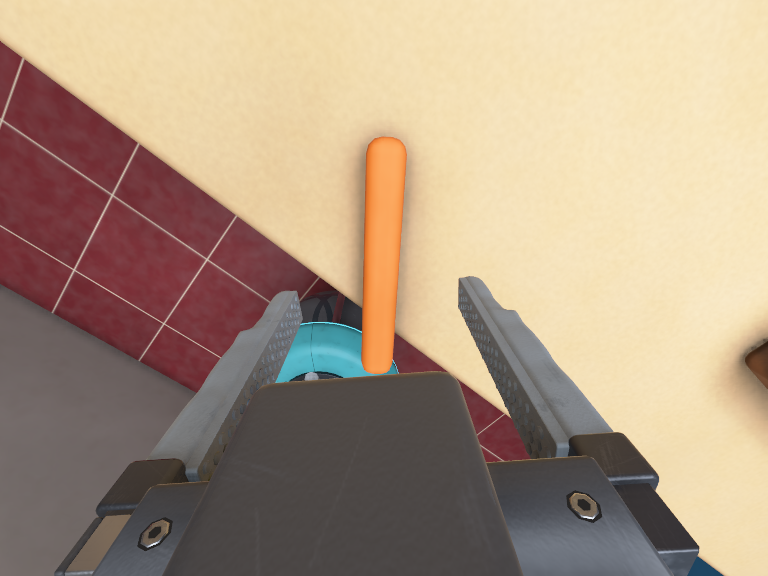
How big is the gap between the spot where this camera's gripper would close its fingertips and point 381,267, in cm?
6.4

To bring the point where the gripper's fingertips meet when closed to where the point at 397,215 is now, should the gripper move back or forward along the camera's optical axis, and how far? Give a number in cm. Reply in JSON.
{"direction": "forward", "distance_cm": 4.9}

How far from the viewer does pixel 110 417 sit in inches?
39.14

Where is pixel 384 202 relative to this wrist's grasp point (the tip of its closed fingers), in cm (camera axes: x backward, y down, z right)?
(-4.3, -6.0, 0.3)

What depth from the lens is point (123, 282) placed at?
3.469ft

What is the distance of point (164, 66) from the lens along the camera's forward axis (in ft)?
0.666

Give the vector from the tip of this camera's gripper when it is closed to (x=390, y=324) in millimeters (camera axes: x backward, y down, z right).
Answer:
(-82, 22, 8)

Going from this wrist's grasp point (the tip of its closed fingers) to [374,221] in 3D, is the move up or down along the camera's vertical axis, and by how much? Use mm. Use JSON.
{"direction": "up", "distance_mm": 49}

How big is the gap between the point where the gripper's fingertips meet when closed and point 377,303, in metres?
0.072

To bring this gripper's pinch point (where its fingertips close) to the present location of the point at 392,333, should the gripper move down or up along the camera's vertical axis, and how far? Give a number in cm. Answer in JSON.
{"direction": "down", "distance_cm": 3.0}

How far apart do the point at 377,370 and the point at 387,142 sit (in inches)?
6.63

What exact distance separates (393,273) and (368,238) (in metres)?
0.031

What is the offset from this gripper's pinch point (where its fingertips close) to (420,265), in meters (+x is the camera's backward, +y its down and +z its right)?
(-0.088, -0.023, 0.031)

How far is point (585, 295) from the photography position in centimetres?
26.8

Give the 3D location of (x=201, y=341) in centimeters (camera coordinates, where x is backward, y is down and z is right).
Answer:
(-114.9, 18.7, -63.7)

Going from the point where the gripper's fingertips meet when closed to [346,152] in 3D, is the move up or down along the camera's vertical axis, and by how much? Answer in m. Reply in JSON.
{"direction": "up", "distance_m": 0.097}

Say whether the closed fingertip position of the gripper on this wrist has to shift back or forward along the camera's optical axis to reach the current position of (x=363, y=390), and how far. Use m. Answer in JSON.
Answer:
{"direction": "back", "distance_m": 0.122}

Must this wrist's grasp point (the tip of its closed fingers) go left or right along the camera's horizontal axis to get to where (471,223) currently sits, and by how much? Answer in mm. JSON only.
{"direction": "right", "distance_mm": 67}

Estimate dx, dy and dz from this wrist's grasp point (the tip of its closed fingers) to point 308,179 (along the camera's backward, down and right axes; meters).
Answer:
(-0.062, -0.081, -0.050)

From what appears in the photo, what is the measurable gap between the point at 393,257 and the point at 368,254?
1.7 cm
